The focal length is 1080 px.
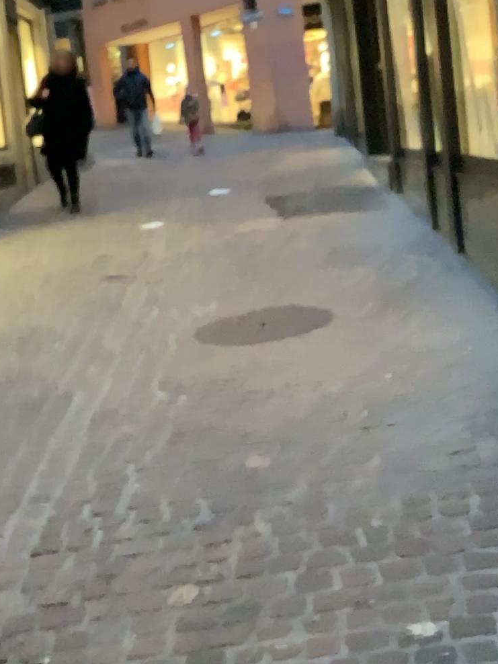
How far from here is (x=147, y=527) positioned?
3.22 m

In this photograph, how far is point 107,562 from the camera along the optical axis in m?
3.03

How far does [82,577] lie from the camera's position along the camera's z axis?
9.73ft

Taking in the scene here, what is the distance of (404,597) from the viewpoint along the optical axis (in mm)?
2593

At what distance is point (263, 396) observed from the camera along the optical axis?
424cm

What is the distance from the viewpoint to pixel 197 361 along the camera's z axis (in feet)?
15.9

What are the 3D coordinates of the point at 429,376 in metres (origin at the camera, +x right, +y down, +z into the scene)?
(0.69, 0.17, 4.19)

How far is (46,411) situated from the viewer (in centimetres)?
443

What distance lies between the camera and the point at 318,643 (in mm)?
2455

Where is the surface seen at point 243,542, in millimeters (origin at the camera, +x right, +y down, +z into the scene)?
(-16, 572, 3023)

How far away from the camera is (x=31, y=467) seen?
382cm
